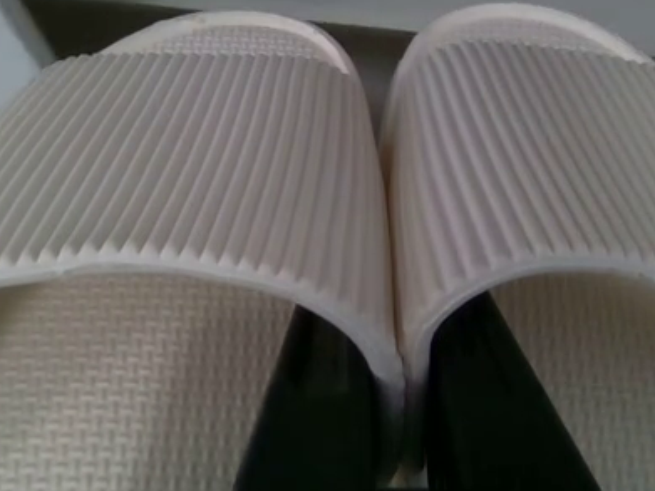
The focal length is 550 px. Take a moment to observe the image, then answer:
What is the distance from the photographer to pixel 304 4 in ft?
0.93

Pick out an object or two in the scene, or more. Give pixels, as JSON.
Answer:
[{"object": "white slippers", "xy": [200, 173]}]

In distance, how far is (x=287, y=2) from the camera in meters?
0.28

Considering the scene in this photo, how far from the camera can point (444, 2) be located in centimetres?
27.9

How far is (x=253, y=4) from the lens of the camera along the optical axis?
287mm
